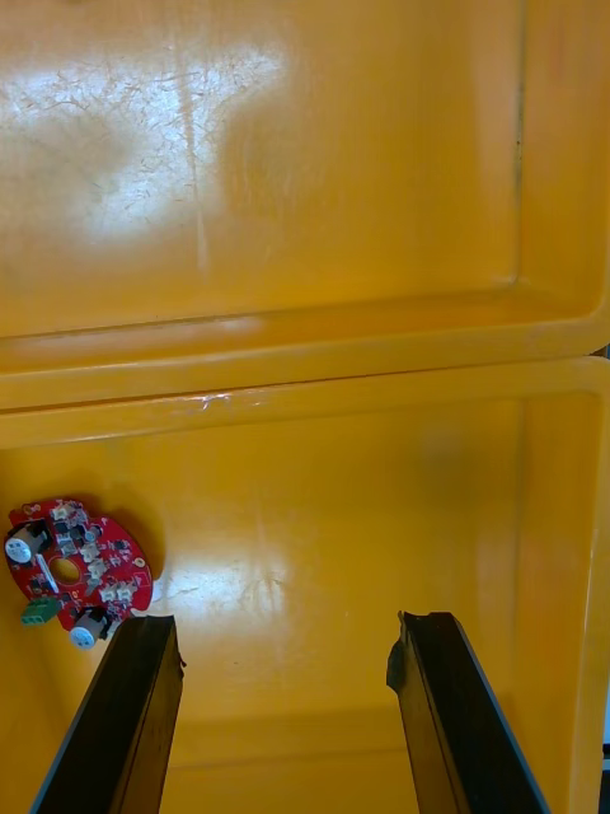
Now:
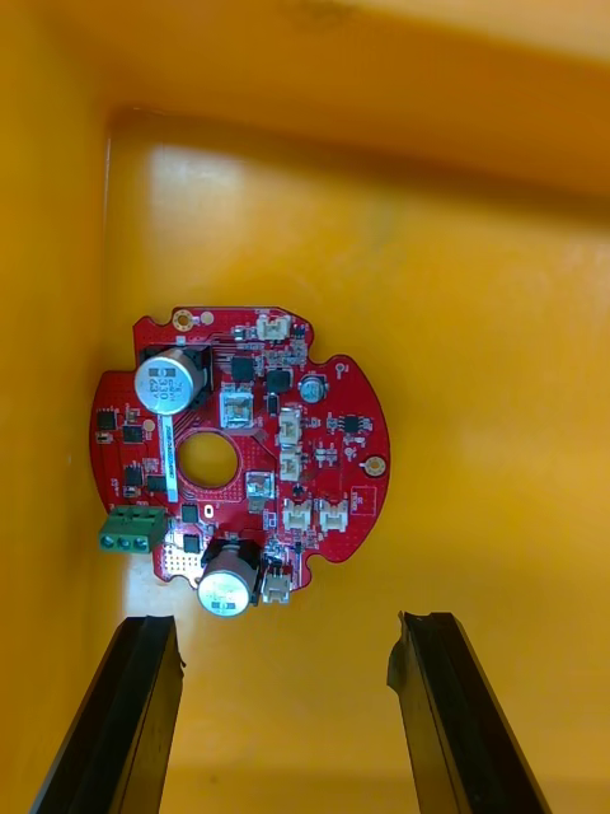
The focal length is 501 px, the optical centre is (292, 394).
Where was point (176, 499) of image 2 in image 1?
[58, 591]
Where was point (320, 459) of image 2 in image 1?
[113, 563]
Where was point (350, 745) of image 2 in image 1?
[211, 704]
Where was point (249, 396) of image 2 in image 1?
[70, 538]
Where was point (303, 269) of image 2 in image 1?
[80, 469]
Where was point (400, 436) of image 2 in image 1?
[165, 537]
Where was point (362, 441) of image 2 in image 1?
[129, 551]
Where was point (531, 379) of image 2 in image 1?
[225, 493]
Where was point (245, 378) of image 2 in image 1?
[64, 531]
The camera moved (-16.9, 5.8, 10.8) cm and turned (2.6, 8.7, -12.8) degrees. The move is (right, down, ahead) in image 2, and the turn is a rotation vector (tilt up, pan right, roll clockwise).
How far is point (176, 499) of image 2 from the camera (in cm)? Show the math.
In image 1: (58, 591)
Lens distortion: small
With the camera's turn undone = (58, 591) rotated by (-2.6, -8.7, 12.8) degrees = (-94, 565)
Shift in x = -94 - 176 = -270 px
Pixels from centre = -94 - 292 = -386 px
Depth = (focal length * move right - pixels from centre * move ahead) / shift = (501 * (-16.9) - (-386) * 10.8) / (-270) = (-8466.9 - (-4168.8)) / (-270) = -4298.1 / (-270) = 15.9 cm
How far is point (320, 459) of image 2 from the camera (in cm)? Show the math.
In image 1: (113, 563)
Lens distortion: small
With the camera's turn undone = (113, 563) rotated by (-2.6, -8.7, 12.8) degrees = (-22, 545)
Shift in x = -22 - 320 = -342 px
Pixels from centre = -22 - 292 = -314 px
Depth = (focal length * move right - pixels from centre * move ahead) / shift = (501 * (-16.9) - (-314) * 10.8) / (-342) = (-8466.9 - (-3391.2)) / (-342) = -5075.7 / (-342) = 14.8 cm
